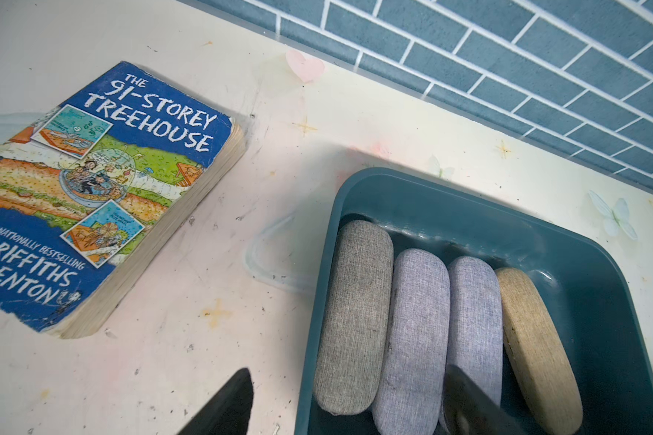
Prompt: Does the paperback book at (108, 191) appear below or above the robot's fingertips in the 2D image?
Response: above

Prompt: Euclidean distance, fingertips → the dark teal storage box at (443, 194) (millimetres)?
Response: 195 mm

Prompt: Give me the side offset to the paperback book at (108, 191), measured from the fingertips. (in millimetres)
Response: left by 190 mm

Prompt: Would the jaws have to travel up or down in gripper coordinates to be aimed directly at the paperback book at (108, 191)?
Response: up

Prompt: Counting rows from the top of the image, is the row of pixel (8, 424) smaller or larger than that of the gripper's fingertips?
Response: larger

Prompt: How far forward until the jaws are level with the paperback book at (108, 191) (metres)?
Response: 0.125 m

